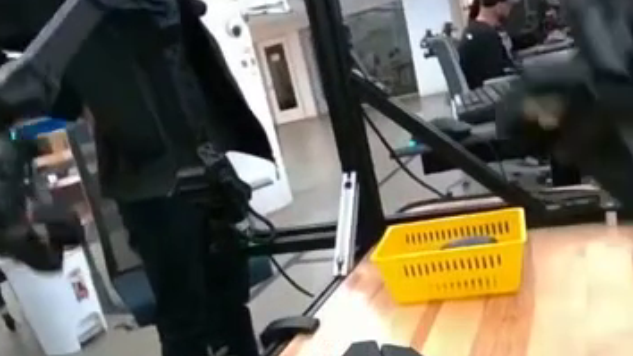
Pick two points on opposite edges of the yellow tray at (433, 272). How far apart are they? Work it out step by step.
Actual span ~ 14.6 cm
Edge pixels: (376, 265), (522, 249)
Span in pixels = sqrt((522 - 376)**2 + (265 - 249)**2) = 147 px
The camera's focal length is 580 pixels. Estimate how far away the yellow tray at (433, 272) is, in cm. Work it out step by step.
Depth = focal length * actual span / span in pixels = 580 * 14.6 / 147 = 57.6 cm
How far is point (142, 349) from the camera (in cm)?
302.7
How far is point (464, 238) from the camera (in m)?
0.680
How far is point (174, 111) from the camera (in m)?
0.896
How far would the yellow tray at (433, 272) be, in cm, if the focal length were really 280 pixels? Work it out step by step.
Depth = focal length * actual span / span in pixels = 280 * 14.6 / 147 = 27.8 cm
